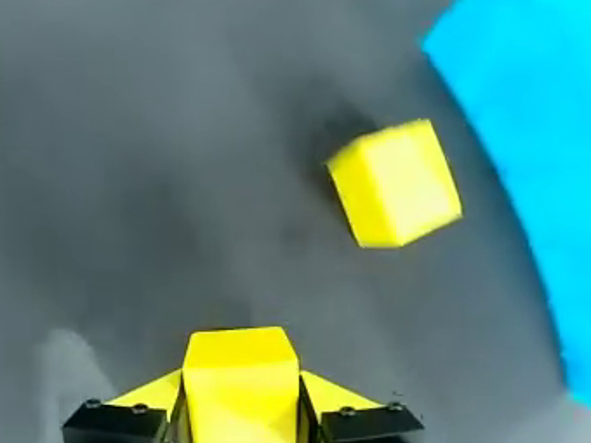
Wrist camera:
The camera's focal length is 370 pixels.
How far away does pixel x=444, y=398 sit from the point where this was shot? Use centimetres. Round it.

Close to 14 centimetres.

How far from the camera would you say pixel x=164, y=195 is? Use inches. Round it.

Its depth is about 5 inches.

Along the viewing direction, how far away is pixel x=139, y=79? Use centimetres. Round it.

12 centimetres.

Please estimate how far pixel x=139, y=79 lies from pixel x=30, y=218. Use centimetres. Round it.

It's about 7 centimetres.

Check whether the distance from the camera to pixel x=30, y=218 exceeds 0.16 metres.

No

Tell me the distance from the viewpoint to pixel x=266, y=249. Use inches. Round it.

About 5 inches from the camera.

